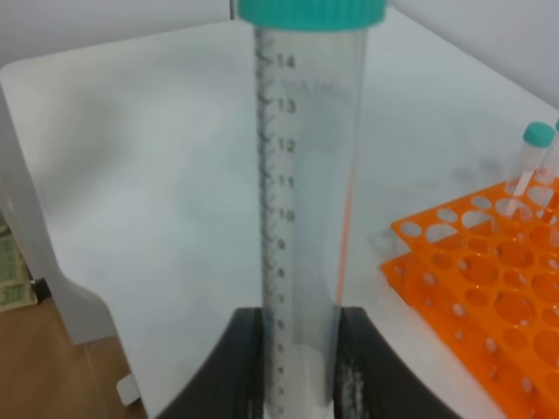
Distance of pixel (206, 70) from the lens? (Unit: centimeters) Tell me briefly.
About 69.1 cm.
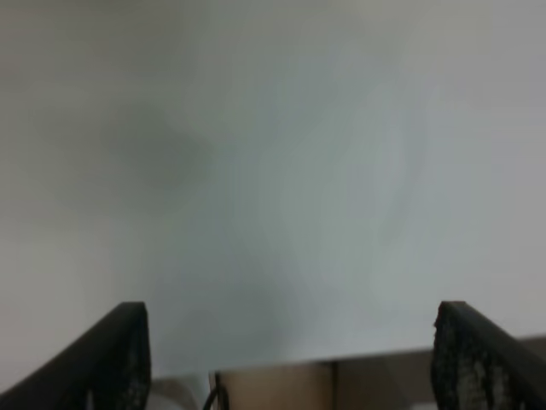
Distance of pixel (281, 191) from the lens? (Unit: centimeters) Tell me briefly.
About 27.7 cm.
